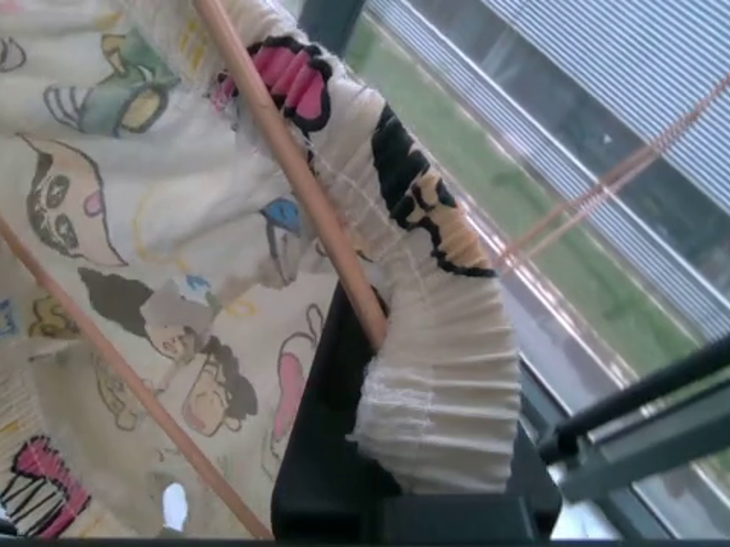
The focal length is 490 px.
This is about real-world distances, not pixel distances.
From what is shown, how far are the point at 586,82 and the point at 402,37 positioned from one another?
21.62 inches

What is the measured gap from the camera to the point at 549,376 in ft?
4.532

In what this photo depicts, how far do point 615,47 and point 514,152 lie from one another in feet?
1.021

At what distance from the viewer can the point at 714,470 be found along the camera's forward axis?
1.122 metres

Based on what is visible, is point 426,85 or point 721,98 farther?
point 426,85

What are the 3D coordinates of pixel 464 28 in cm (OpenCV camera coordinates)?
(25.6, -63.5, 128.0)

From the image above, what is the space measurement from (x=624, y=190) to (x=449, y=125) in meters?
0.489

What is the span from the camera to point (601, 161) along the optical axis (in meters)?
1.140

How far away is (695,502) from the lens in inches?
46.36

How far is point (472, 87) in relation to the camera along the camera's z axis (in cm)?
130.8

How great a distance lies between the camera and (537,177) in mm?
1251

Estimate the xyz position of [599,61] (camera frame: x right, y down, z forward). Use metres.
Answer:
(0.510, -0.462, 1.088)

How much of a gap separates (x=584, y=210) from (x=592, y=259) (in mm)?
122

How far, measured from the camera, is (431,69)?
4.519 feet

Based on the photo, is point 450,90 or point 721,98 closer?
point 721,98

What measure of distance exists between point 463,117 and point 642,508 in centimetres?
110.5

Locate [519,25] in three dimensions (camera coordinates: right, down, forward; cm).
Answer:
(36.7, -59.3, 118.4)

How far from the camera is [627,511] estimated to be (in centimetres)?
123.9

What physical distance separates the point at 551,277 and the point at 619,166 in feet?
1.044

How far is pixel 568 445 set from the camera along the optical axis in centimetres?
53.2
